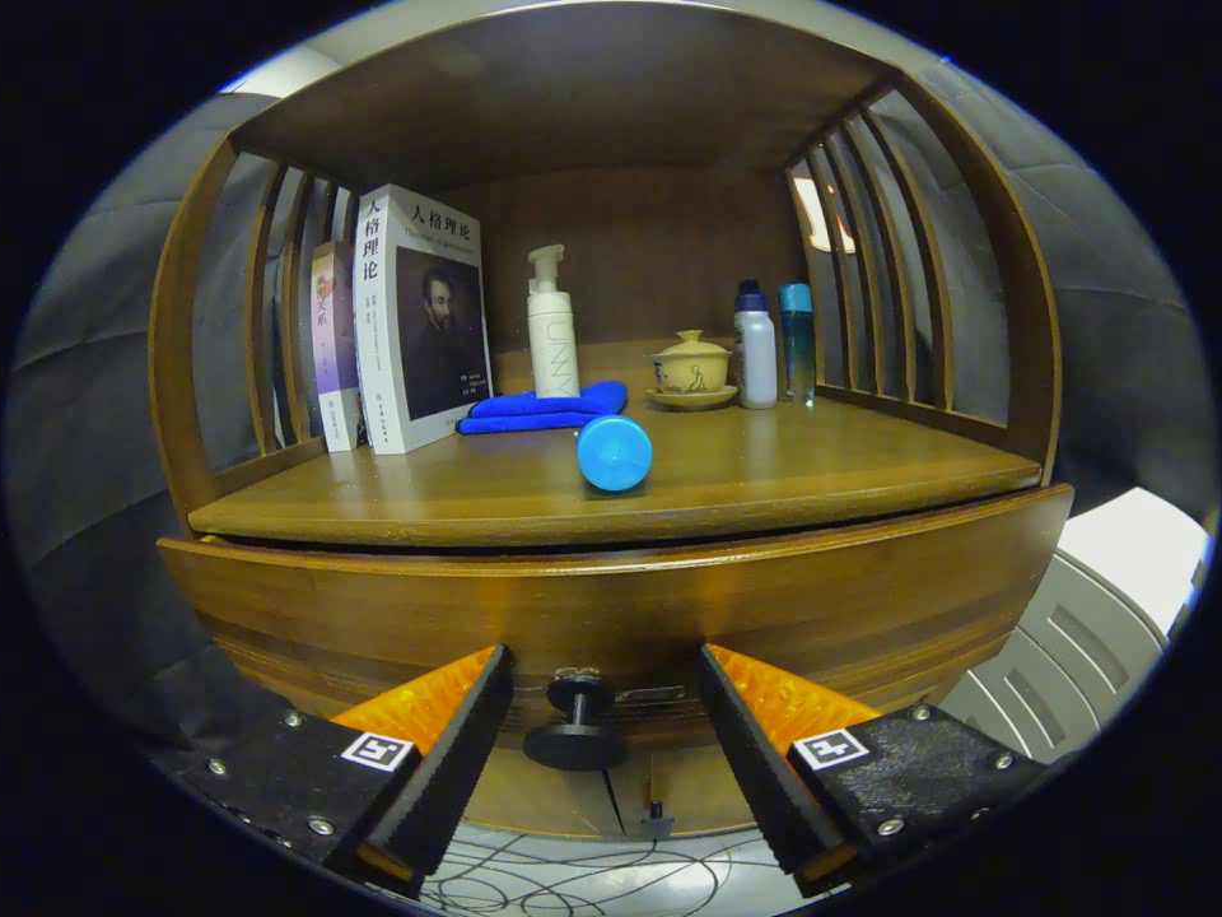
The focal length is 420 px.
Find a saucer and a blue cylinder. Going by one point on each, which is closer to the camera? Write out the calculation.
Saucer: pixel (693, 401), depth ≈ 36.2 cm
Blue cylinder: pixel (614, 454), depth ≈ 17.0 cm
Comparison: 17.0 < 36.2
Closer to the camera: blue cylinder
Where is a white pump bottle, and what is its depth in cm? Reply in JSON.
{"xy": [551, 325], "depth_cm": 36.1}
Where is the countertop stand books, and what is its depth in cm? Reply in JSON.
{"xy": [413, 320], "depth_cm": 29.3}
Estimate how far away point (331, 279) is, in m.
0.281
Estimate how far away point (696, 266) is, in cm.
43.4
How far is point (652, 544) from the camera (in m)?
0.158
